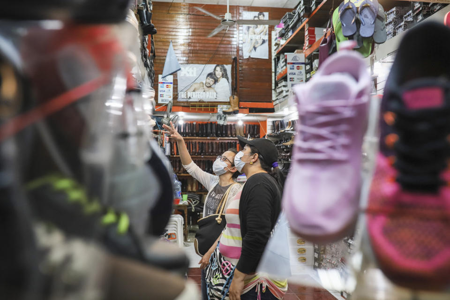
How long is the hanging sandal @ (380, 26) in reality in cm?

23 centimetres

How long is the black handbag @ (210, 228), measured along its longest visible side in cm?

50 centimetres

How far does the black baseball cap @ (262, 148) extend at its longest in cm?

28 centimetres

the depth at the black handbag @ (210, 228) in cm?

267 centimetres

